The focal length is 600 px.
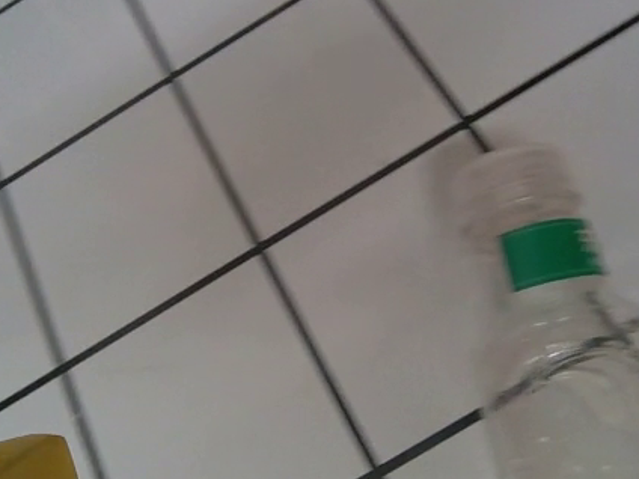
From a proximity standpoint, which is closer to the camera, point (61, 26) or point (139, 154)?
point (139, 154)

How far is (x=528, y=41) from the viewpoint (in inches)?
9.64

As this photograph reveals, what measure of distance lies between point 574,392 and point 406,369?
0.196 ft

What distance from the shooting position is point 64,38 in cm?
31.2

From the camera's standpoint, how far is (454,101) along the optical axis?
0.807 feet

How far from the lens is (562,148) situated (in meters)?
0.23

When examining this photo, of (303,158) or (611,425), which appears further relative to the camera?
(303,158)

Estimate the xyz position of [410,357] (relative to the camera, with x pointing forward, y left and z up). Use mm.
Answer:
(221, -34, -44)

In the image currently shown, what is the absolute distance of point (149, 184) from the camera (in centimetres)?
27.3

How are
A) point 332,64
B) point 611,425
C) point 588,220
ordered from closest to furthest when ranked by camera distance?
point 611,425
point 588,220
point 332,64

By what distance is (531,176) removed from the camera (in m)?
0.20

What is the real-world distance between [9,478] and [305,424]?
0.15 m

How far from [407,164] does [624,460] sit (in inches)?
5.26

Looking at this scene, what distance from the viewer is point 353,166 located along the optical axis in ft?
0.82

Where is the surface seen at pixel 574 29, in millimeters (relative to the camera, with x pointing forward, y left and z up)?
(241, -106, 87)

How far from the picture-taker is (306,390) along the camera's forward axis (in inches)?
8.95

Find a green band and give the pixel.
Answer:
(552, 253)

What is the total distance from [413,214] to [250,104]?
0.09m
